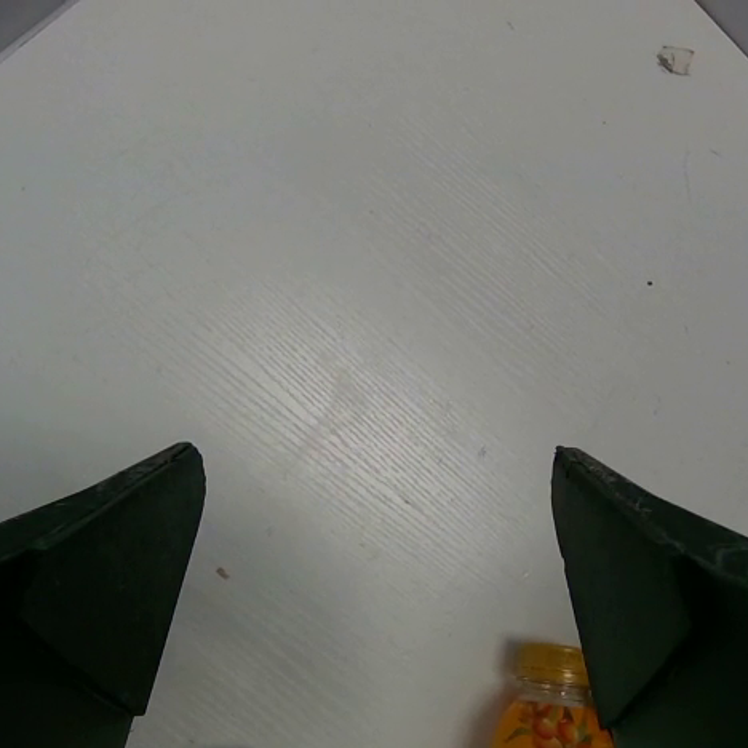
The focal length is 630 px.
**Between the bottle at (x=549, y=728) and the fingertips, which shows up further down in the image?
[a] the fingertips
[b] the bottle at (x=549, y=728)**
b

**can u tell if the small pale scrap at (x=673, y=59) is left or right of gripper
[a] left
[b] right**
b

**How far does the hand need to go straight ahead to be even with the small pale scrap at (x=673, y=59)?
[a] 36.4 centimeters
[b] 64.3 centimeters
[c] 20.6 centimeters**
a

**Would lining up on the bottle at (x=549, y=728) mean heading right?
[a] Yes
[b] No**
a

